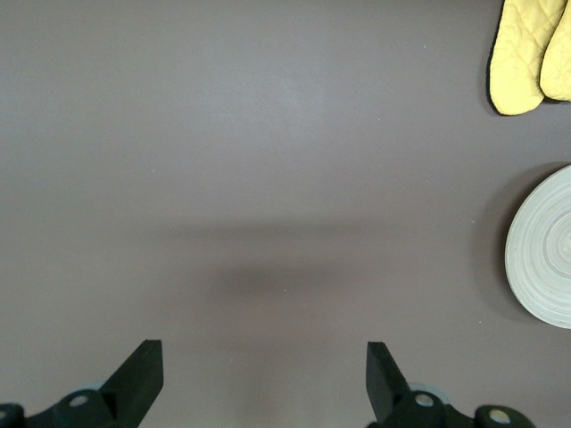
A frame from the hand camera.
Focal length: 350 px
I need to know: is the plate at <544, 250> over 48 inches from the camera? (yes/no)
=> no
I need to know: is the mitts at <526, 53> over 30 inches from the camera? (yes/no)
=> no
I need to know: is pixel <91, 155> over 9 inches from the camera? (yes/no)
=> yes
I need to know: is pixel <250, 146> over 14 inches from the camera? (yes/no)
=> yes
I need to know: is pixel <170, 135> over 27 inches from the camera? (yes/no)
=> no
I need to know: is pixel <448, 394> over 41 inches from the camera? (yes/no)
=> no
